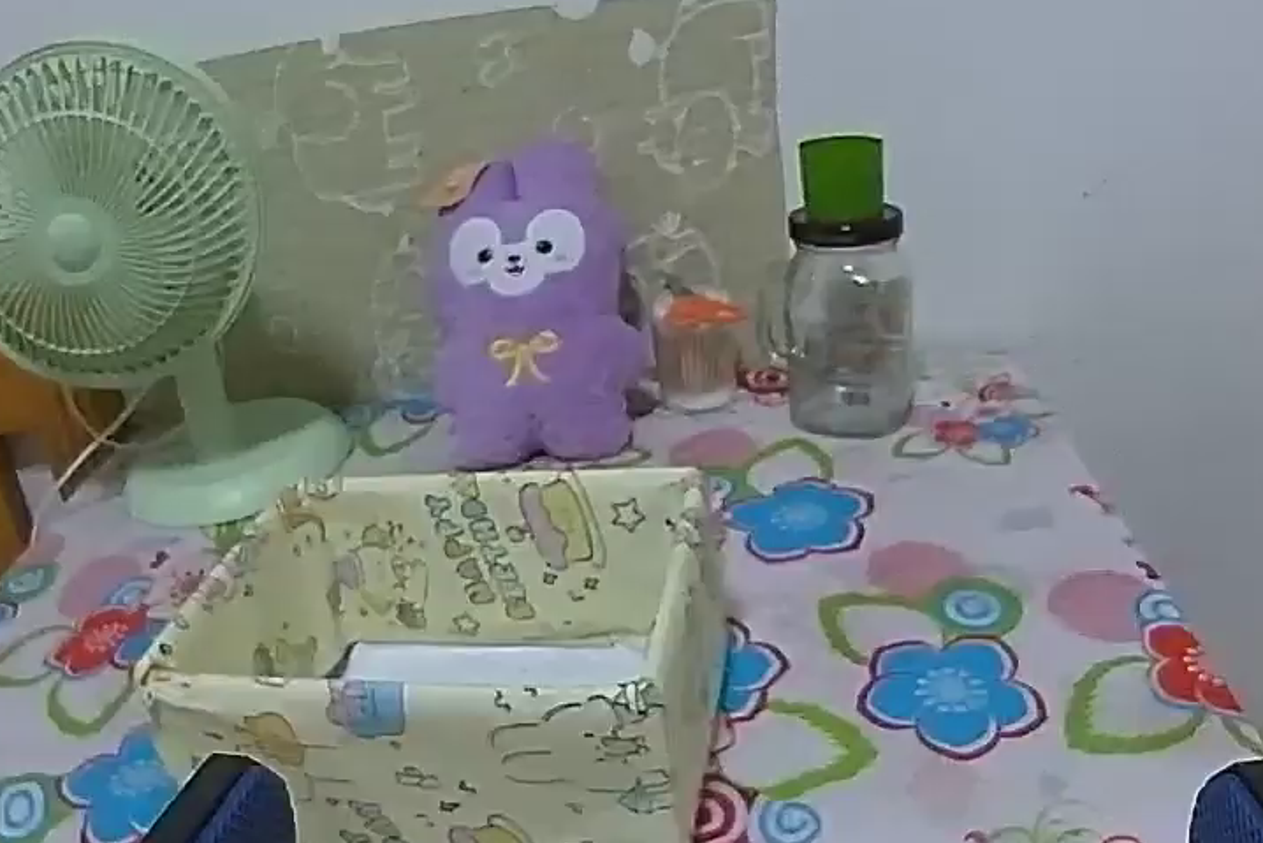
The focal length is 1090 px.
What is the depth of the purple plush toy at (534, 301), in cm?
72.3
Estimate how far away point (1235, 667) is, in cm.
97.9
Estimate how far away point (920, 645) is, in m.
0.490
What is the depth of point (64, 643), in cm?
52.8
